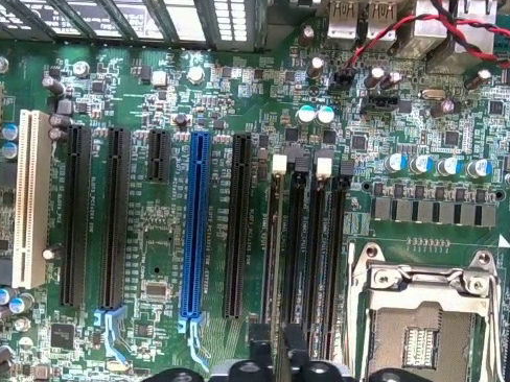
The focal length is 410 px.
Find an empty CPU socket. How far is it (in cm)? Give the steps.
Position in the image: (425, 330)
Endpoints: (348, 297), (474, 321)
Span in pixels = sqrt((474 - 348)^2 + (321 - 297)^2) = 128 px
Real span: about 6.4 cm
Depth = focal length * real span / span in pixels = 410 * 6.4 / 128 = 20.5 cm
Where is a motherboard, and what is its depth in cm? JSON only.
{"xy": [159, 236], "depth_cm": 20.8}
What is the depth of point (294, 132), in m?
0.204
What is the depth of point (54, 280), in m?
0.210
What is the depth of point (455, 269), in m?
0.201
